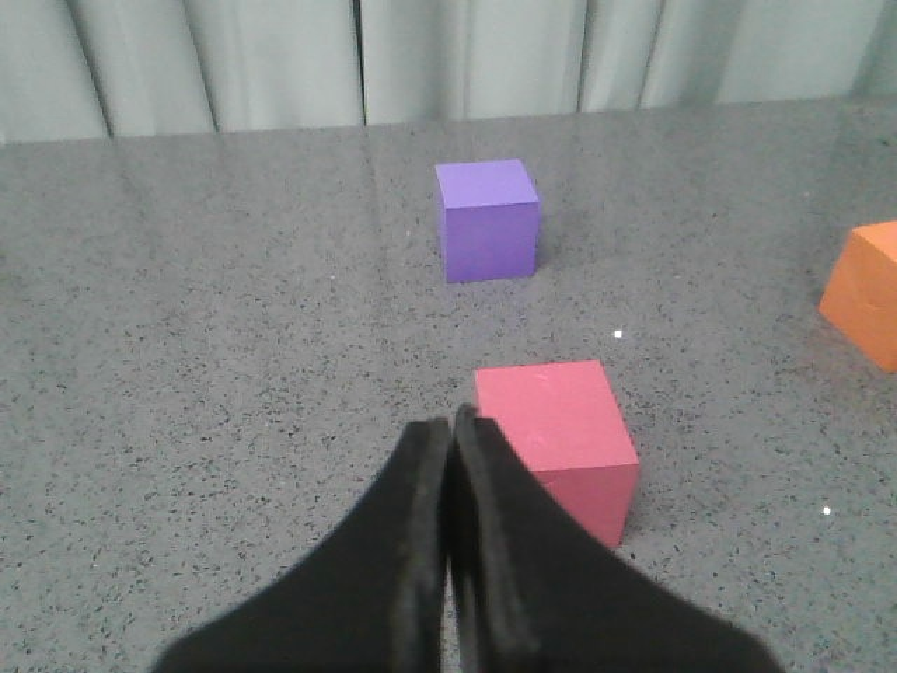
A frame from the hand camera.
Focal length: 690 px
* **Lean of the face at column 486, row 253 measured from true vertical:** 0°
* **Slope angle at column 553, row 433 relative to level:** 1°
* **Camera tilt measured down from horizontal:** 41°
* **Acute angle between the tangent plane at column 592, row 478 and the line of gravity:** 0°
